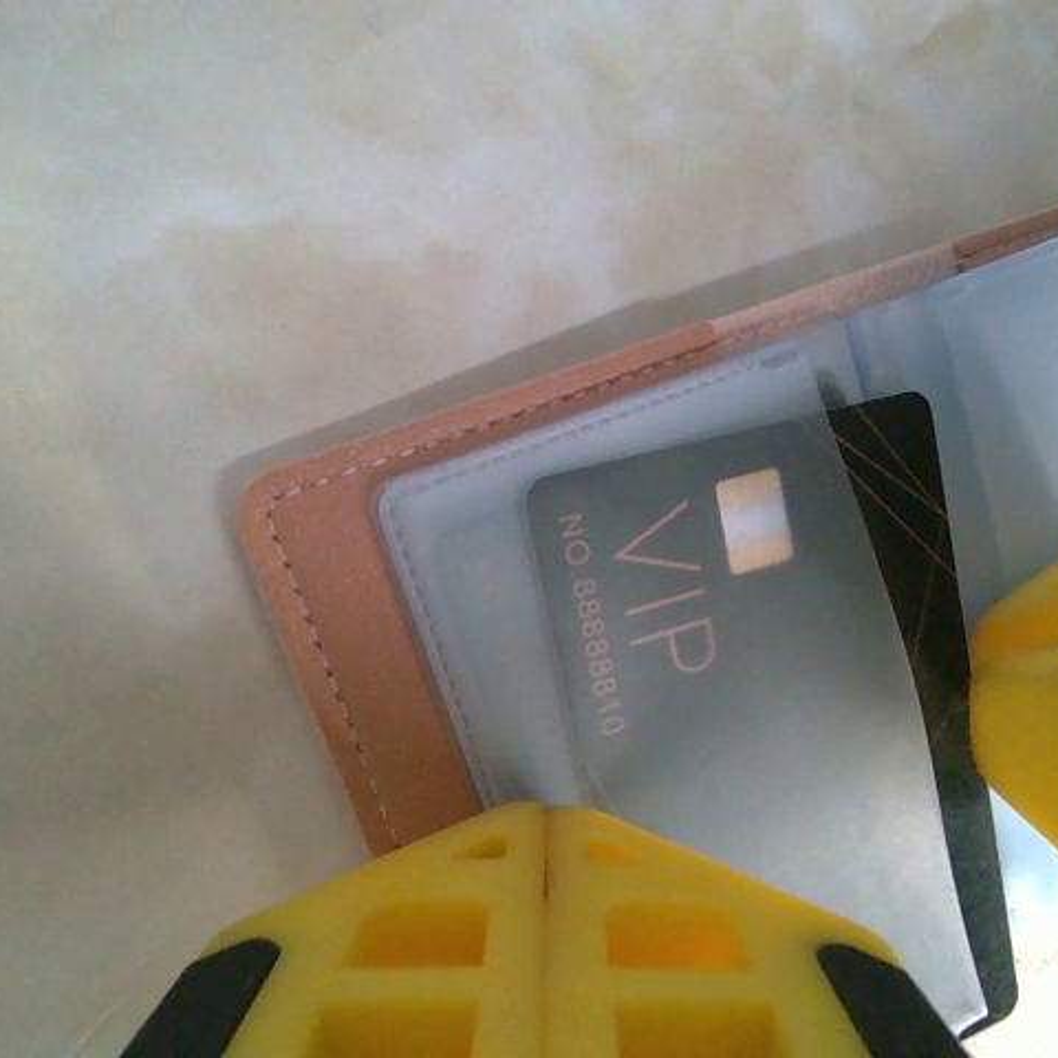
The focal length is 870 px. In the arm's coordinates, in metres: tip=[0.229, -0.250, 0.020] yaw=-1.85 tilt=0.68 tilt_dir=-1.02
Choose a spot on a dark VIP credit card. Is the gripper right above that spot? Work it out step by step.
Dark VIP credit card: at (774, 664)
Going straight down, the gripper lands at: (513, 832)
Offset right in the picture ≈ 0.029 m
Offset up in the picture ≈ 0.020 m
Picture right, in the arm's axes = (cos(yaw), sin(yaw)) = (cos(-1.85), sin(-1.85)) = (-0.276, -0.961)
Picture up, in the arm's axes = (-sin(yaw), cos(yaw)) = (0.961, -0.276)
Move = offset right · picture right + offset up · picture up = 0.029 · (-0.276, -0.961) + 0.020 · (0.961, -0.276) = (0.011, -0.033) m
Goal = tip + move = (0.229, -0.250) + (0.011, -0.033) = (0.240, -0.283) m
Distance to move = √(0.011² + (-0.033)²) = 0.035 m
Lined up (within 0.02 m)? 0.035 ≥ 0.02, so no
